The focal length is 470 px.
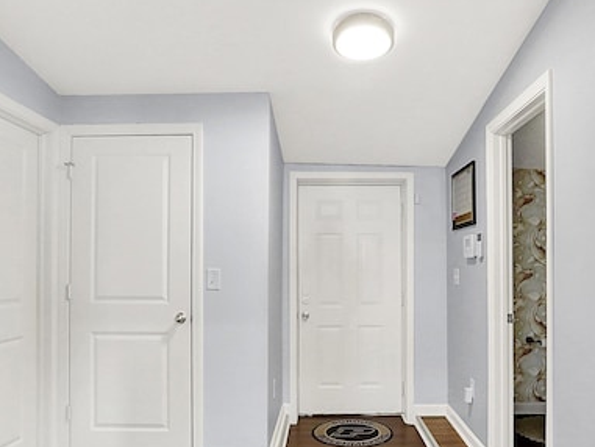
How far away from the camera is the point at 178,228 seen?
2833 mm

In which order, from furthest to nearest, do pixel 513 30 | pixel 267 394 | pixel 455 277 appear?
pixel 455 277, pixel 267 394, pixel 513 30

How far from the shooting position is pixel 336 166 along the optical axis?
151 inches

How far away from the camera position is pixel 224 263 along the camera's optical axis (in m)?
2.78

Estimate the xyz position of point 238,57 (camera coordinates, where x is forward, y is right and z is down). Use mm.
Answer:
(2576, -305, -865)

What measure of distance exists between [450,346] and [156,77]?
2.82 m

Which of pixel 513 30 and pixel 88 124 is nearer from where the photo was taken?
pixel 513 30

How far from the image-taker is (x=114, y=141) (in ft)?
9.60

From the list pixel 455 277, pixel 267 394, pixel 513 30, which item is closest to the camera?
pixel 513 30

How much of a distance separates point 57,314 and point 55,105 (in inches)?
48.7

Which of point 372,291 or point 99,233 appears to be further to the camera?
point 372,291

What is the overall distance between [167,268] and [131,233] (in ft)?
0.97

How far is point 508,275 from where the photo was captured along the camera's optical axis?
2.68 meters

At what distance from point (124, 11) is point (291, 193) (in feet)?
6.13

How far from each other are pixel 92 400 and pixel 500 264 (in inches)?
101

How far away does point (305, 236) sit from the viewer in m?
3.88

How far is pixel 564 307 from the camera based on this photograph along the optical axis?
1.86 meters

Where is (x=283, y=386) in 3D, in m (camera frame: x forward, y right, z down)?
(3.66, -0.11, 1.31)

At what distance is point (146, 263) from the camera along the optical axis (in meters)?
2.83

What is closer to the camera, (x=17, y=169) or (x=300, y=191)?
(x=17, y=169)

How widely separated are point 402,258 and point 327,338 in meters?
0.91

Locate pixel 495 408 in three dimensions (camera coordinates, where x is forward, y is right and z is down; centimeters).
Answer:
(259, 116, 108)

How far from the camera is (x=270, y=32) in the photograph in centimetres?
238
